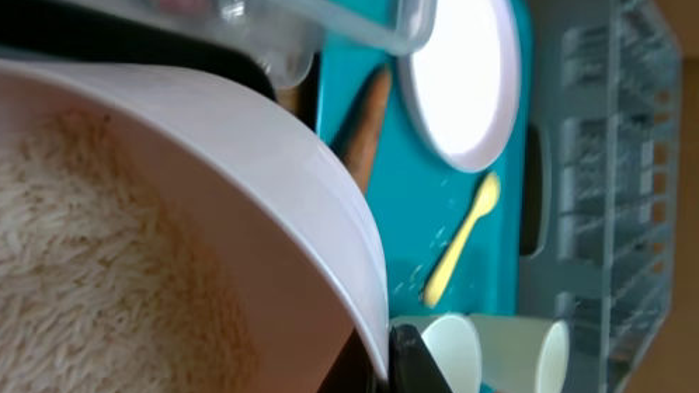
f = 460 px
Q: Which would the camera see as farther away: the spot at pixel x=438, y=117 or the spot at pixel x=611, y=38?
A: the spot at pixel x=611, y=38
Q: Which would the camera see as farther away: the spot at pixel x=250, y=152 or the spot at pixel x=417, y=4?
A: the spot at pixel x=417, y=4
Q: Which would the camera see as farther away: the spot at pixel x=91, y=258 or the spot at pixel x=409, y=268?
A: the spot at pixel x=409, y=268
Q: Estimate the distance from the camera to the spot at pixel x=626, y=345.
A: 62.6 centimetres
